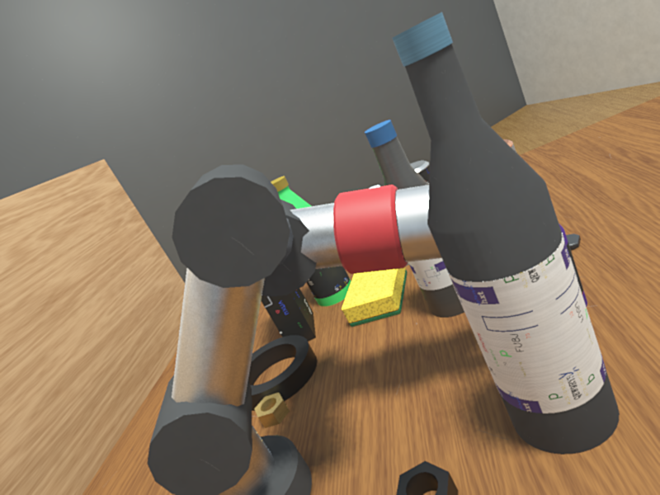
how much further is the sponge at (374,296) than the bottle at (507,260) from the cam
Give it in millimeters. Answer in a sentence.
The gap is 325 millimetres.
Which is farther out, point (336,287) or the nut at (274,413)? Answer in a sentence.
Point (336,287), it's more distant.
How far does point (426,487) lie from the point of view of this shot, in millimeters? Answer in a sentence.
The camera is 347 millimetres from point (426,487).
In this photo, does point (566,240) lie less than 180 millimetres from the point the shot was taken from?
no
